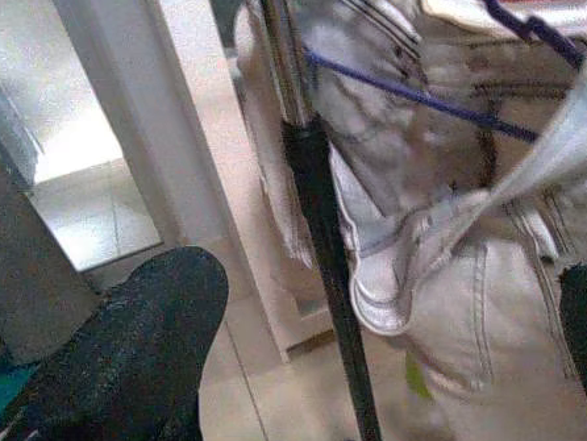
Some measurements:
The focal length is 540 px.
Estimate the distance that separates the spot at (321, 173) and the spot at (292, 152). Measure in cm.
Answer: Approximately 2.7 cm.
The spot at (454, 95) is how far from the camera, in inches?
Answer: Maybe 13.5 in.
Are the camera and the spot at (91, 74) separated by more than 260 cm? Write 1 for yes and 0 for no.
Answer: 0
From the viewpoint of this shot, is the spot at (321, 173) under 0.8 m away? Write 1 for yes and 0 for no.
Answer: 1
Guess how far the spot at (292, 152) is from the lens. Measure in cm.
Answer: 36.1 cm from the camera.
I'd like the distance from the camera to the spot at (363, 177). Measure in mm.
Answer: The spot at (363, 177) sits about 462 mm away.
